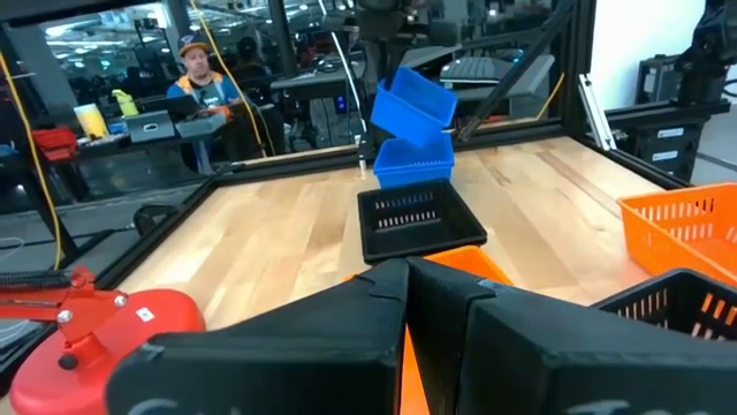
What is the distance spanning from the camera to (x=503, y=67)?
1.100 meters

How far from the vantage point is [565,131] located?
775mm

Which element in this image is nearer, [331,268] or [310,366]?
[310,366]

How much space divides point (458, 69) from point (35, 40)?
379.0 centimetres

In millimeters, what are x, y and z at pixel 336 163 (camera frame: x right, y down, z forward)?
(-77, -106, 824)

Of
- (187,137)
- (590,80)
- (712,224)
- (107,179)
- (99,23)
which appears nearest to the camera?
(712,224)

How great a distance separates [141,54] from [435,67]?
302.9 centimetres

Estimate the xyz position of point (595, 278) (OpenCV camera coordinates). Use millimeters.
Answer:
(222, 67, 367)

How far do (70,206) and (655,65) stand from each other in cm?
534.8

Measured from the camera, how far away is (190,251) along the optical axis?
0.566m

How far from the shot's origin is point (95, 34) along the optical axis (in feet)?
10.216

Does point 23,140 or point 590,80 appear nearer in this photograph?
point 590,80

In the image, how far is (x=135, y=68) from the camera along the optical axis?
3.227 meters

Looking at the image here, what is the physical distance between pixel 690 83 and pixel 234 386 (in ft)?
3.243

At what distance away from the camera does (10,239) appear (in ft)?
10.826

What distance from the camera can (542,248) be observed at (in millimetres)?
429

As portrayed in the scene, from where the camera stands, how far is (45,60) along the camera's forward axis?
314.9 cm

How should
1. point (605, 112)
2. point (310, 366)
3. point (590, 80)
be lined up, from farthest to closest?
1. point (605, 112)
2. point (590, 80)
3. point (310, 366)

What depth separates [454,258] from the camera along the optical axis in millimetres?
313

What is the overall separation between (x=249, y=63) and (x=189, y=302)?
314.7cm

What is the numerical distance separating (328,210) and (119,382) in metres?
0.588

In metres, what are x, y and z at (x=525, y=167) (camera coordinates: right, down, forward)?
(0.273, -0.077, 0.659)

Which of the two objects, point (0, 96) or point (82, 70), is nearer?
point (0, 96)
